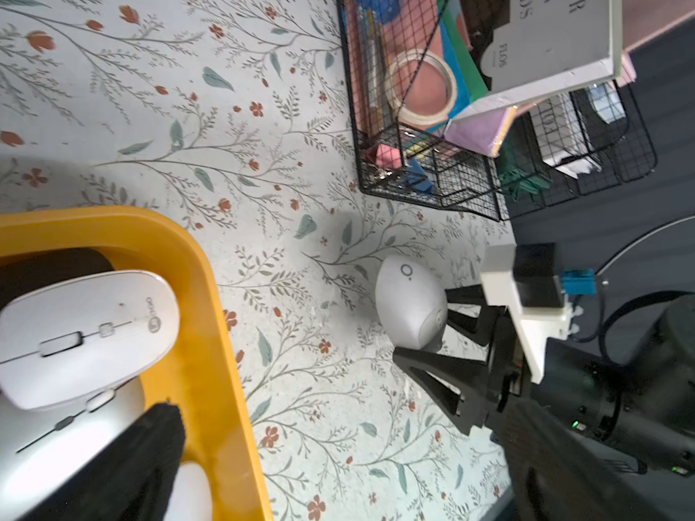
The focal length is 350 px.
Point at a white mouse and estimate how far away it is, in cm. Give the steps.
Pixel: (87, 331)
Edges: (66, 281), (100, 392)
Size in pixels = sqrt((100 - 66)**2 + (392 - 281)**2) = 116 px
Real size ~ 5.7 cm
Distance = focal length * real size / size in pixels = 350 * 5.7 / 116 = 17.2 cm
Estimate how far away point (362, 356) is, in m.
0.37
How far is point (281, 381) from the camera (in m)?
0.30
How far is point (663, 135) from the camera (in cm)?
63.8
